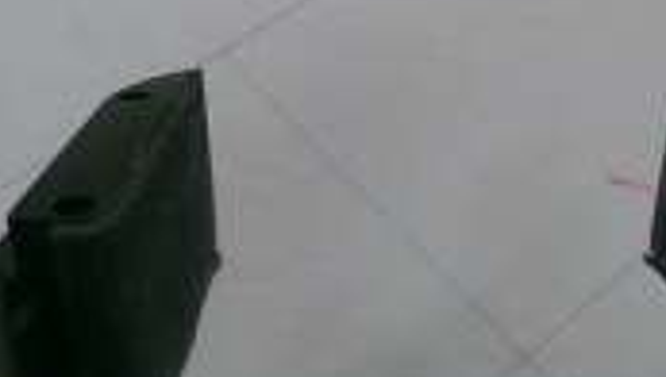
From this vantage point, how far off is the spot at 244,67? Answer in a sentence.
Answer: In camera coordinates, the spot at 244,67 has a depth of 18.0 cm.
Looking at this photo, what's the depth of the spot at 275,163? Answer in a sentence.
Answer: The spot at 275,163 is at a depth of 16.6 cm.
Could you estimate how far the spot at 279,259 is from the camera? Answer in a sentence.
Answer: Relative to the camera, the spot at 279,259 sits at a depth of 15.4 cm.
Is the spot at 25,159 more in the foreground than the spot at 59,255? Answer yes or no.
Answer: no
